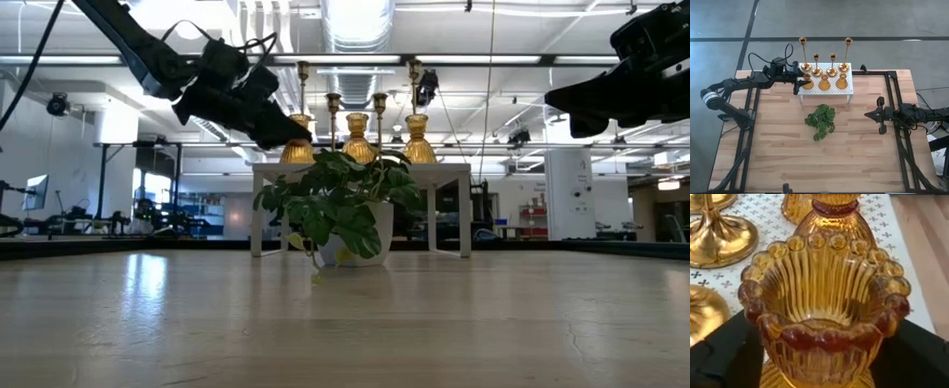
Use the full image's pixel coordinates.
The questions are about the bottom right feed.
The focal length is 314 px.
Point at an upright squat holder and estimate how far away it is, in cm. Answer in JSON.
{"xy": [823, 310], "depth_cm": 10.4}
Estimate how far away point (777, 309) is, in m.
0.096
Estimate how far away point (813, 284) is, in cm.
10.2
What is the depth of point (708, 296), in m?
0.185
